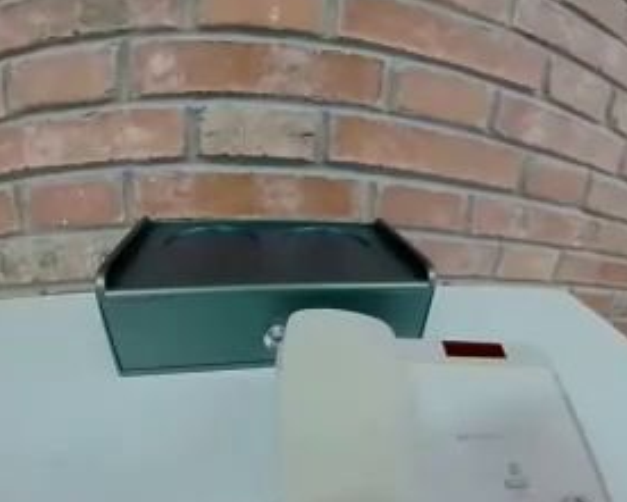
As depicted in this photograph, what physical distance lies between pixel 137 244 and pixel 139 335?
94 mm

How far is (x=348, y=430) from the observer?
0.097 metres

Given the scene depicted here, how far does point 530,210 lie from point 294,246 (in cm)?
31.4

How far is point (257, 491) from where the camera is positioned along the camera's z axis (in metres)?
0.162

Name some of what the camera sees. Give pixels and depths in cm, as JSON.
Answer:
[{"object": "white handset", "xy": [355, 494], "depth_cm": 8.4}]

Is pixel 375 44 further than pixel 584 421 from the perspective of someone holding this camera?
Yes

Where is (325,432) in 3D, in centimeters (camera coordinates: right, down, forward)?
(0.3, 5.7, 9.7)

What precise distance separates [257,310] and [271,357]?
42mm

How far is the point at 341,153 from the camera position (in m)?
0.354

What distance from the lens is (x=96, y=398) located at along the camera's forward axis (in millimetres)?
221

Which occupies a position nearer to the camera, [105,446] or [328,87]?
[105,446]

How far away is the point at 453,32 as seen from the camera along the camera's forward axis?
1.057 feet

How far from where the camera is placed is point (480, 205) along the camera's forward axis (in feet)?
1.295

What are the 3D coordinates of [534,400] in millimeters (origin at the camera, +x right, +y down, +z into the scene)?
(114, 72, 141)

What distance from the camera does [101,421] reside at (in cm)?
20.3

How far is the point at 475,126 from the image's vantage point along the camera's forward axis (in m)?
0.359

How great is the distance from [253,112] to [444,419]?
0.306 m

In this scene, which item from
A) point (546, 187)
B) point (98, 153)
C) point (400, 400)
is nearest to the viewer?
point (400, 400)
